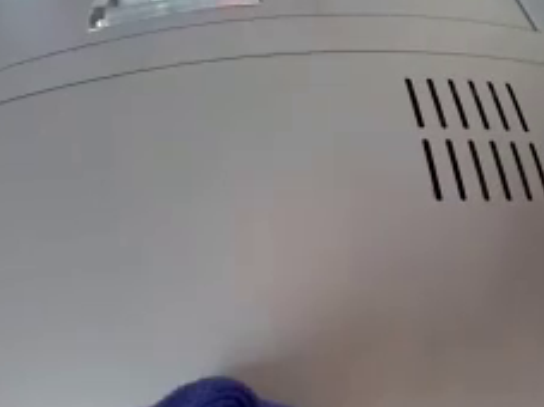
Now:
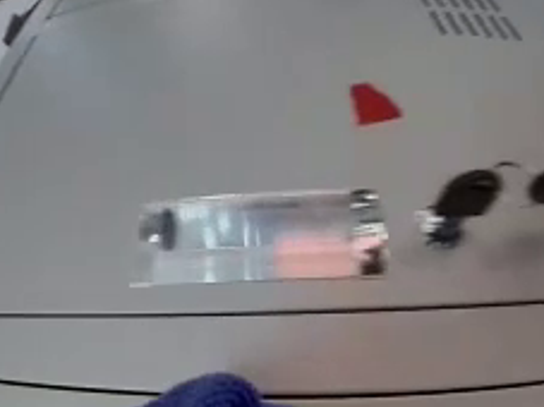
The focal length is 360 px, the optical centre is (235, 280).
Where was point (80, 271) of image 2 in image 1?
[45, 40]
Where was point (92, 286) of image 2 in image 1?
[53, 44]
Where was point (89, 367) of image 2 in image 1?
[46, 84]
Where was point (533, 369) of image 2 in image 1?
[366, 50]
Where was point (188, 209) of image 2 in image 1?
out of view
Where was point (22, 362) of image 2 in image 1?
out of view
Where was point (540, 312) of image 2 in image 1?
[373, 23]
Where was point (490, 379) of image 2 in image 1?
[329, 53]
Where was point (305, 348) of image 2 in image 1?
[194, 45]
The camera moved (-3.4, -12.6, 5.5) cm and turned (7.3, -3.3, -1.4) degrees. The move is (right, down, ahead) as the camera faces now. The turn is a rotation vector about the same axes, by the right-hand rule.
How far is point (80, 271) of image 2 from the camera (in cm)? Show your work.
Same point in image 1: (45, 40)
Lens distortion: too large to triangulate
Estimated depth ≈ 15.9 cm
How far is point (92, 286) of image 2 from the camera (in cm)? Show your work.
Same point in image 1: (53, 44)
Lens distortion: too large to triangulate
Estimated depth ≈ 15.5 cm
